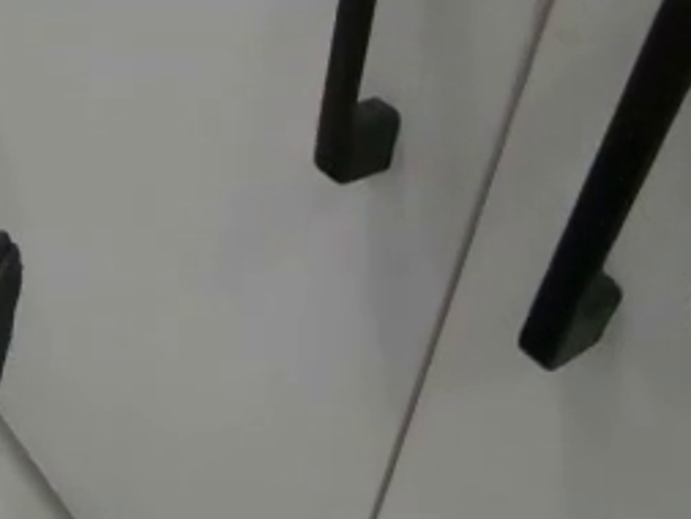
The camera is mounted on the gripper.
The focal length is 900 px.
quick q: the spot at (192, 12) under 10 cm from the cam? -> nope
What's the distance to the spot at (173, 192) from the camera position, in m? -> It's 0.352 m away.
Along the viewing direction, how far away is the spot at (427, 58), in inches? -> Approximately 8.8 in.
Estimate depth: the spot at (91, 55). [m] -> It's 0.366 m away.
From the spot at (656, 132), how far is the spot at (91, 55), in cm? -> approx 27.3 cm
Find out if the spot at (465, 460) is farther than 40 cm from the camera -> nope
